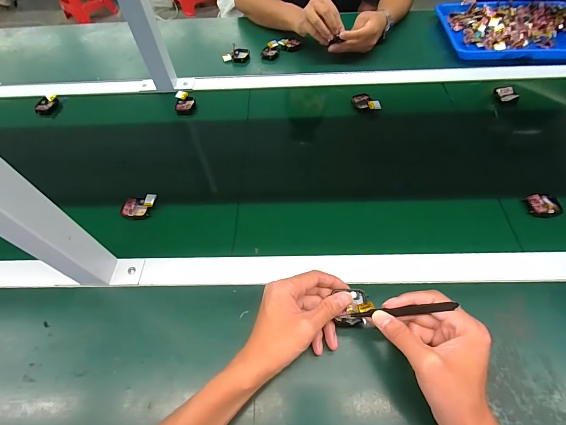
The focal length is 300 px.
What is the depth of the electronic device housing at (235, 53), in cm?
71.6
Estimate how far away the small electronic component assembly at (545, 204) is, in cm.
45.3
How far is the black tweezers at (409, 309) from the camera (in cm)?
31.2
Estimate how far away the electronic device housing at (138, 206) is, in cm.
48.0
